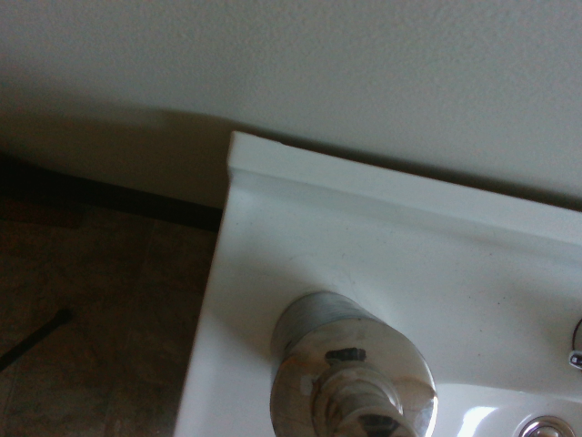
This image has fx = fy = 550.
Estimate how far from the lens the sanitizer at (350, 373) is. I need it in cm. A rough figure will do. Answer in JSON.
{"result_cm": 18}
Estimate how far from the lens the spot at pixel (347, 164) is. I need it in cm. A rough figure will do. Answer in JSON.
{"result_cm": 27}
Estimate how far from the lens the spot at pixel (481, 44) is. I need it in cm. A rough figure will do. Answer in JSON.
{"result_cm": 16}
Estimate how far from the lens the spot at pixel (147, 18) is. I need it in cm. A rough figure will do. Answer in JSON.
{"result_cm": 19}
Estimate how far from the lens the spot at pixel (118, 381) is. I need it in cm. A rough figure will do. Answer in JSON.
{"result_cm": 110}
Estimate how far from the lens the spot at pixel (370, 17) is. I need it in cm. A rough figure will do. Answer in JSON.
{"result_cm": 16}
